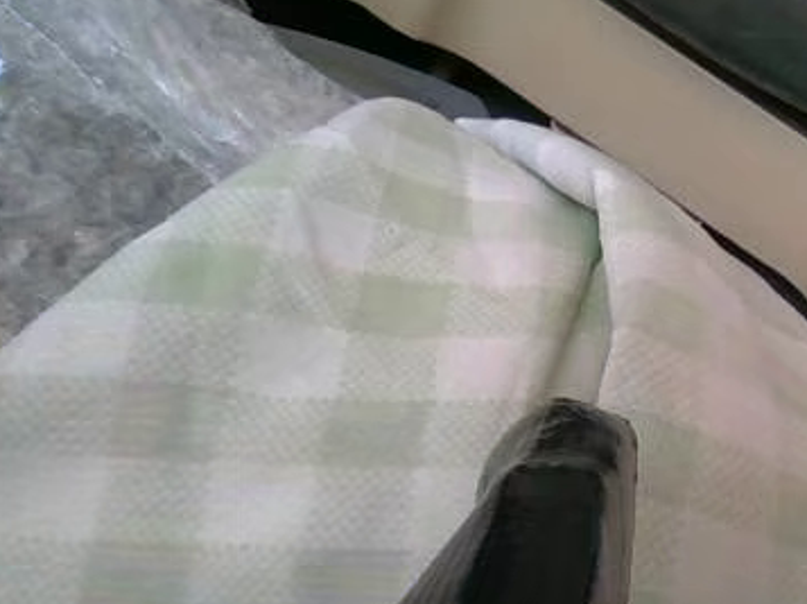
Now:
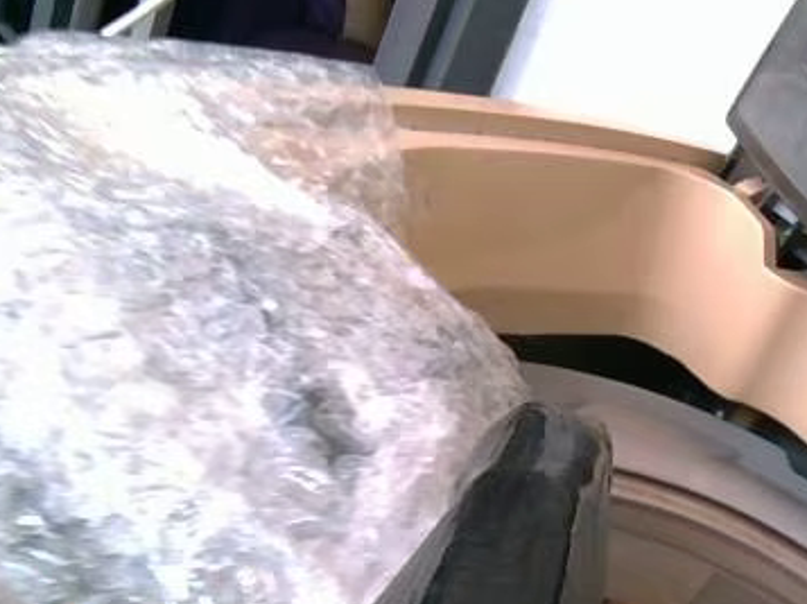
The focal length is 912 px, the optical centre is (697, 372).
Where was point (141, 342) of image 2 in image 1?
out of view
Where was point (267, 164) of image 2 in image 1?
out of view
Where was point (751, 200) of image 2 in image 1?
out of view
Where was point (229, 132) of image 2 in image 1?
out of view
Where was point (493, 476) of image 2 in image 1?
on the gripper
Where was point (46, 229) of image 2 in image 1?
out of view
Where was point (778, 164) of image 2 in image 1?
out of view
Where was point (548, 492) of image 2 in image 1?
on the gripper
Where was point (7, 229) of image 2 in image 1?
out of view
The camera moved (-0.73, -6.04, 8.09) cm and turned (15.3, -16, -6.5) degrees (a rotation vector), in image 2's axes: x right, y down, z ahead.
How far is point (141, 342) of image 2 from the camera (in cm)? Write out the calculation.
Same point in image 1: out of view, so can't triangulate
Depth ≈ 14.0 cm
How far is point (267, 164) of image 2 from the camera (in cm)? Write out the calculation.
Same point in image 1: out of view, so can't triangulate
Depth ≈ 22.1 cm
